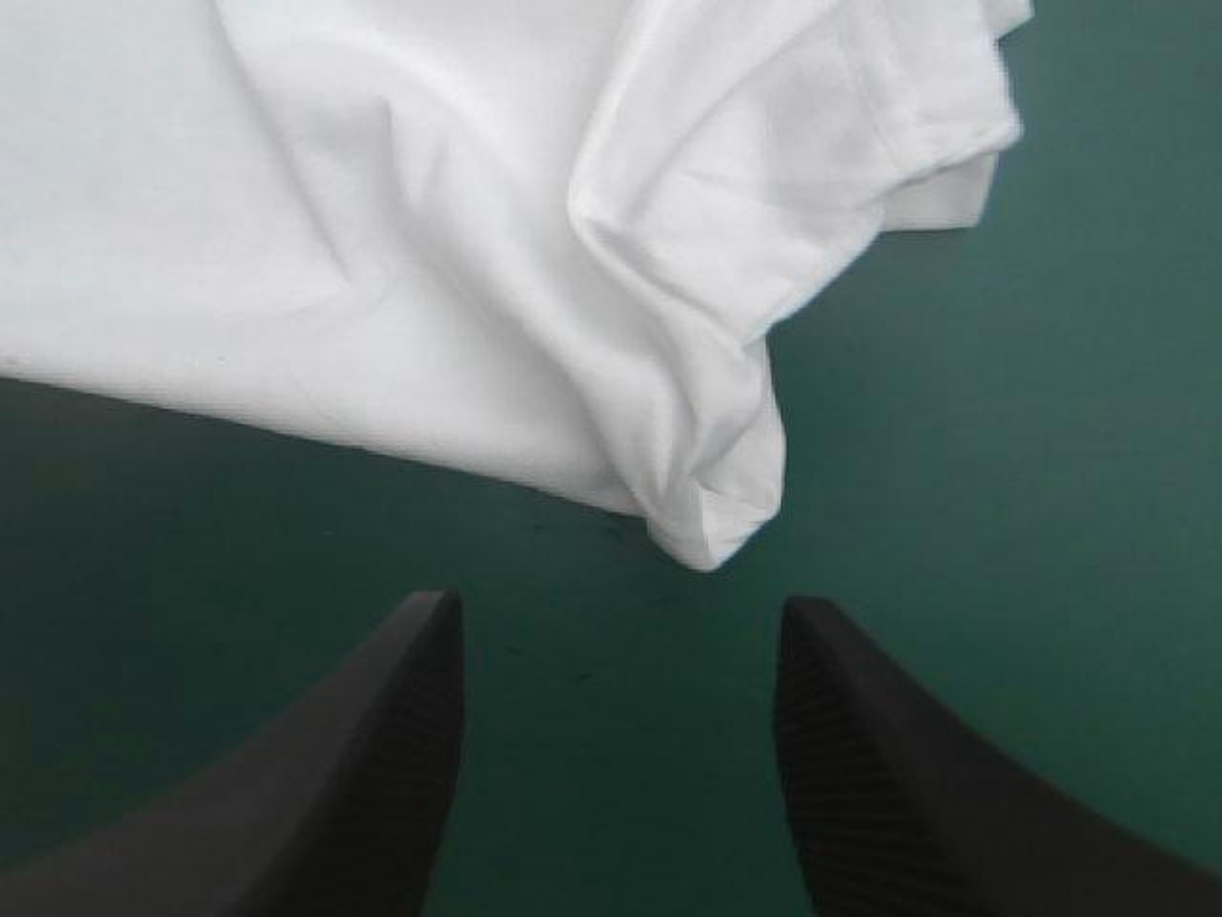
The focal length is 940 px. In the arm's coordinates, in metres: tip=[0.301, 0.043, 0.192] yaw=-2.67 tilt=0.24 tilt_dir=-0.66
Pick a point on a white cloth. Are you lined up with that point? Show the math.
White cloth: pixel (489, 237)
Where the gripper would land: (659, 478)
Gap right in the picture: about -0.043 m
Gap up in the picture: about 0.058 m
Picture right, in the arm's axes = (cos(yaw), sin(yaw)) = (cos(-2.67), sin(-2.67)) = (-0.891, -0.454)
Picture up, in the arm's axes = (-sin(yaw), cos(yaw)) = (0.454, -0.891)
Move = gap right * picture right + gap up * picture up = -0.043 * (-0.891, -0.454) + 0.058 * (0.454, -0.891) = (0.065, -0.032) m
Goal = tip + move = (0.301, 0.043) + (0.065, -0.032) = (0.366, 0.011) m
Distance to move = sqrt(0.065^2 + (-0.032)^2) = 0.072 m
Lined up (within 0.02 m)? 0.072 >= 0.02, so no
